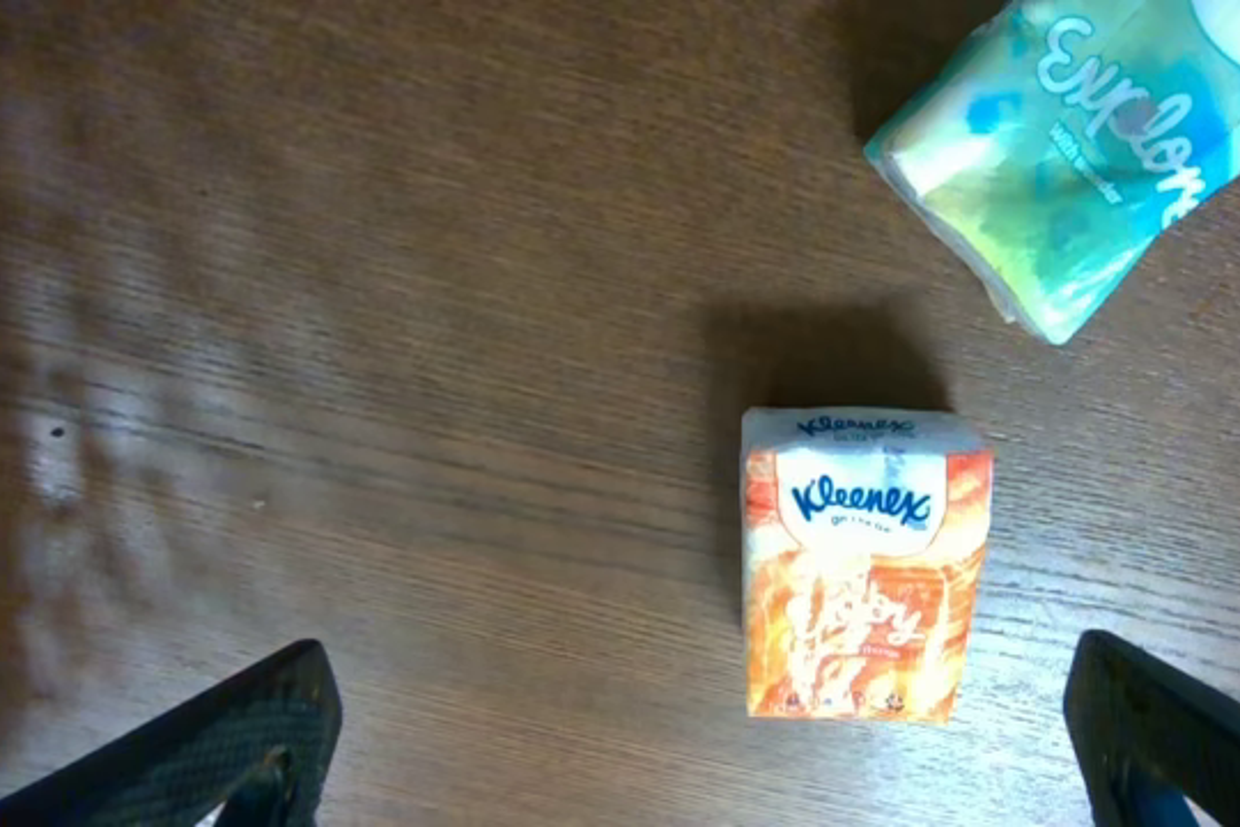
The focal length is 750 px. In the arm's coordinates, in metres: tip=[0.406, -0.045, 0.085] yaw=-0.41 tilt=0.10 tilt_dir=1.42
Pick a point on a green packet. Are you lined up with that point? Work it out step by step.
Green packet: pixel (1105, 104)
Going straight down, the gripper lands at: (714, 420)
Gap right in the image ≈ 0.067 m
Gap up in the image ≈ 0.071 m
Image right, in the arm's axes = (cos(yaw), sin(yaw)) = (cos(-0.41), sin(-0.41)) = (0.917, -0.399)
Image up, in the arm's axes = (-sin(yaw), cos(yaw)) = (0.399, 0.917)
Move = gap right * image right + gap up * image up = 0.067 * (0.917, -0.399) + 0.071 * (0.399, 0.917) = (0.090, 0.038) m
Target = tip + move = (0.406, -0.045) + (0.090, 0.038) = (0.496, -0.007) m
Distance to move = sqrt(0.090^2 + 0.038^2) = 0.098 m
Lined up (within 0.02 m)? 0.098 >= 0.02, so no
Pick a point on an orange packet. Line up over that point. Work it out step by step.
Orange packet: pixel (866, 478)
Going straight down, the gripper lands at: (714, 420)
Gap right in the image ≈ 0.032 m
Gap up in the image ≈ -0.001 m
Image right, in the arm's axes = (cos(yaw), sin(yaw)) = (cos(-0.41), sin(-0.41)) = (0.917, -0.399)
Image up, in the arm's axes = (-sin(yaw), cos(yaw)) = (0.399, 0.917)
Move = gap right * image right + gap up * image up = 0.032 * (0.917, -0.399) + (-0.001) * (0.399, 0.917) = (0.029, -0.014) m
Target = tip + move = (0.406, -0.045) + (0.029, -0.014) = (0.435, -0.059) m
Distance to move = sqrt(0.029^2 + (-0.014)^2) = 0.032 m
Lined up already (within 0.02 m)? 0.032 >= 0.02, so no
